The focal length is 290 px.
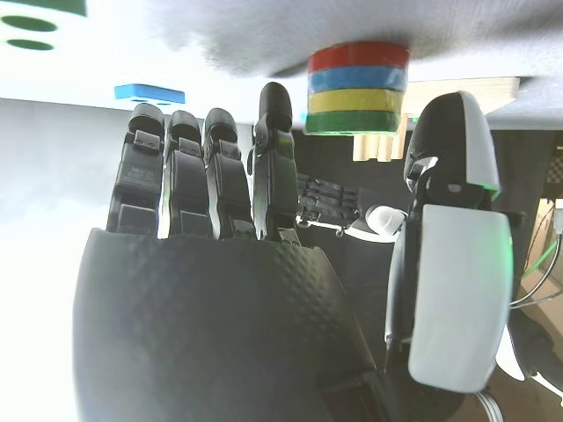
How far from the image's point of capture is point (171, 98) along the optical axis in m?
0.213
